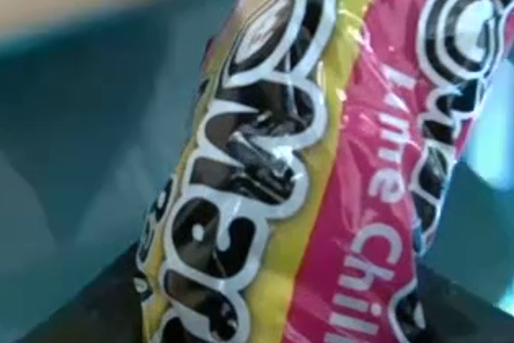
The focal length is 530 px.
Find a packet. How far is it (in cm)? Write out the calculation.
Location: (354, 54)
Endpoints: (194, 129), (443, 198)
Span in pixels = sqrt((443 - 194)^2 + (198 - 129)^2) = 258 px
Real span: about 3.6 cm
Distance = focal length * real span / span in pixels = 530 * 3.6 / 258 = 7.4 cm
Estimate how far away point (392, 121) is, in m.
0.070
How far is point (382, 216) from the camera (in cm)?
6.8
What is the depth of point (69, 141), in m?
0.181
